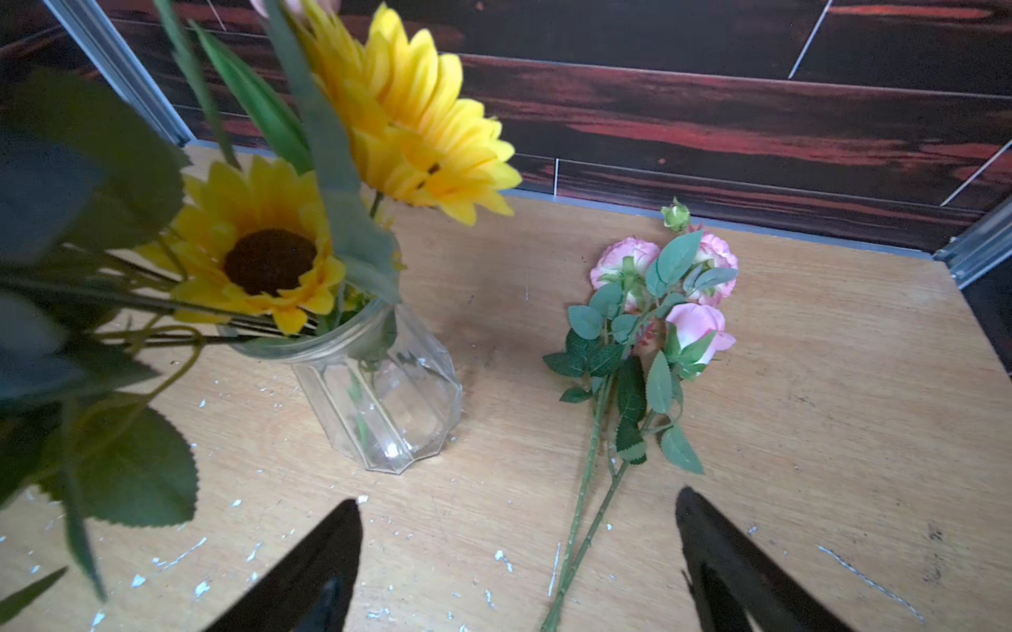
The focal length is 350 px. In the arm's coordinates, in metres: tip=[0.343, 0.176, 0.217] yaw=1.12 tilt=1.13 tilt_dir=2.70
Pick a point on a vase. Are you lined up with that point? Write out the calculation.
Vase: pixel (374, 372)
Going straight down, the gripper lands at: (518, 576)
Offset right in the picture: about -0.090 m
Offset up in the picture: about 0.093 m
Picture right, in the arm's axes = (cos(yaw), sin(yaw)) = (cos(1.12), sin(1.12)) = (0.436, 0.900)
Picture up, in the arm's axes = (-sin(yaw), cos(yaw)) = (-0.900, 0.436)
Move = offset right * picture right + offset up * picture up = -0.090 * (0.436, 0.900) + 0.093 * (-0.900, 0.436) = (-0.123, -0.040) m
Goal = tip + move = (0.343, 0.176) + (-0.123, -0.040) = (0.220, 0.136) m
Length of the move = sqrt((-0.123)^2 + (-0.040)^2) = 0.129 m
Lined up (within 0.02 m)? 0.129 >= 0.02, so no
